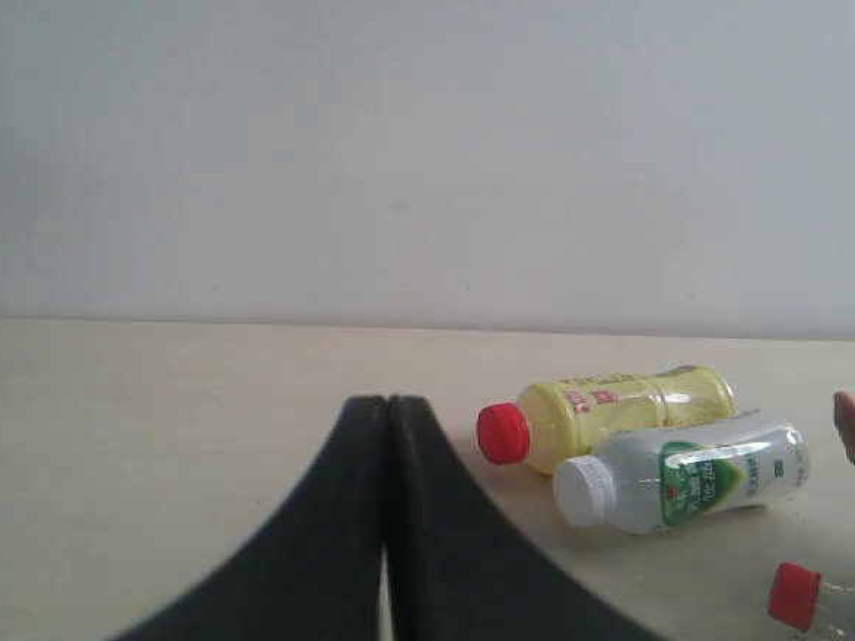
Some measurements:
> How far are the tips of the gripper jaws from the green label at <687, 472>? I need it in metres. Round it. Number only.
0.39
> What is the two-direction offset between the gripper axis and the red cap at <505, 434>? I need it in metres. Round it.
0.08 right / 0.21 down
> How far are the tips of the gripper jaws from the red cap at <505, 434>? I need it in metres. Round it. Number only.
0.39
